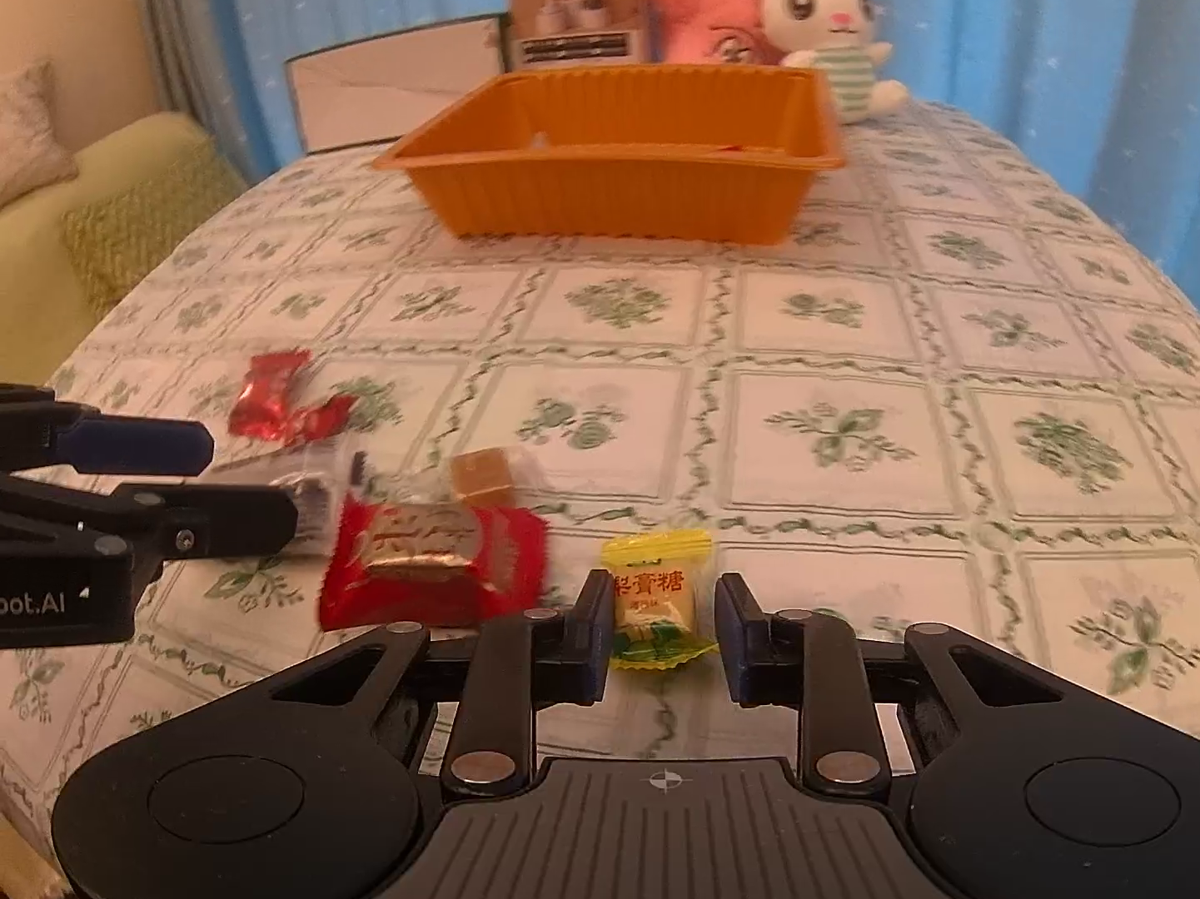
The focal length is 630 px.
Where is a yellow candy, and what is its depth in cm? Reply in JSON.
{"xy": [657, 596], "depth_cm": 13.9}
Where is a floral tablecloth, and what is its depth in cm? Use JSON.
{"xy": [833, 361], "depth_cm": 25.9}
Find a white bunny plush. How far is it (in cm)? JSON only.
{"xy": [833, 30], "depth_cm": 46.9}
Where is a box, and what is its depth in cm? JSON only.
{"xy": [578, 7], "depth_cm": 49.9}
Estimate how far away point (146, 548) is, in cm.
10.1
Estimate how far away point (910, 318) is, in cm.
28.4
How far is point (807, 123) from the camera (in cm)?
37.3
